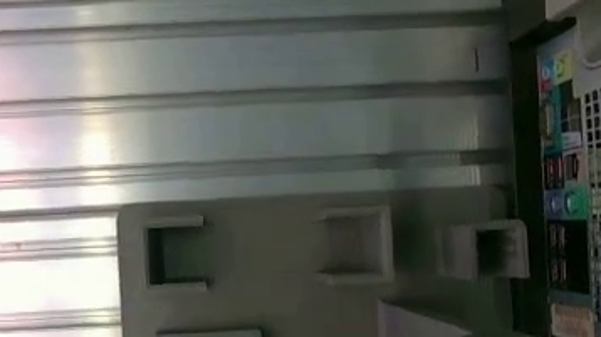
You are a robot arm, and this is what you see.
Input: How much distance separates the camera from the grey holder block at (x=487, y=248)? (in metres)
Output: It's roughly 0.354 m from the lens.
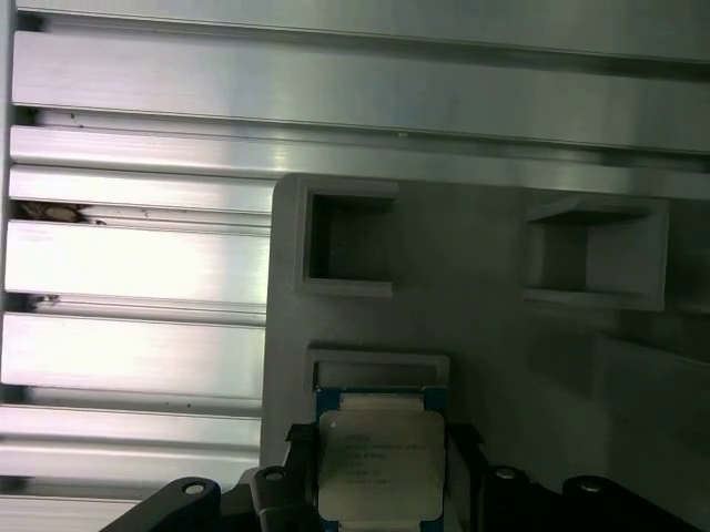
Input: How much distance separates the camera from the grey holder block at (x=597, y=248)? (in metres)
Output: It's roughly 0.178 m from the lens.
